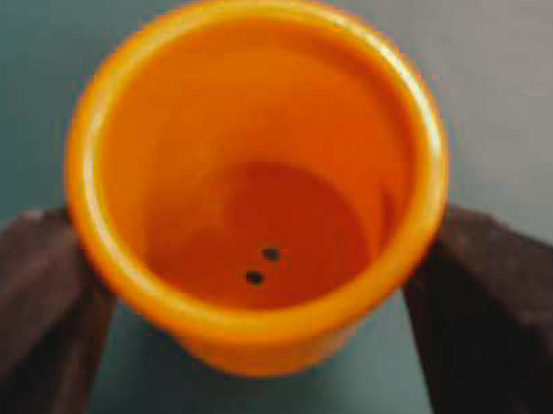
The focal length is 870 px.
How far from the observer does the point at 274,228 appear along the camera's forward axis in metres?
0.169

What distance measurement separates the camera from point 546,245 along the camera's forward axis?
12.4cm

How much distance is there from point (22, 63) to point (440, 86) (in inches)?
4.04

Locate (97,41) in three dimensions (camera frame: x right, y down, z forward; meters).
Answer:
(-0.045, -0.041, 0.215)

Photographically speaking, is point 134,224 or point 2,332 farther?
point 134,224

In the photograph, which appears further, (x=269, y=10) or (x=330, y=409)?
(x=330, y=409)

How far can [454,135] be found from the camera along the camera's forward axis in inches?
7.96

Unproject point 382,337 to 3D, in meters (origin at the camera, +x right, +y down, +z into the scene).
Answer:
(0.022, 0.027, 0.183)

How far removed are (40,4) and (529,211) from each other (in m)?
0.131

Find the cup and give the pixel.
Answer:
(256, 177)

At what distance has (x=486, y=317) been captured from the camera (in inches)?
4.55

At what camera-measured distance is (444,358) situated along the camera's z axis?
13.7 cm

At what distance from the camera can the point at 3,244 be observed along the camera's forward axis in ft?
0.402

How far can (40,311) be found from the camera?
0.390 feet

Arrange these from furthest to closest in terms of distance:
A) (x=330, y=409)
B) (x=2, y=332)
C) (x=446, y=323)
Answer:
(x=330, y=409), (x=446, y=323), (x=2, y=332)

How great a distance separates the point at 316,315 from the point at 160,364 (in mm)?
74

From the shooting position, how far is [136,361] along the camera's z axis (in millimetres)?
180
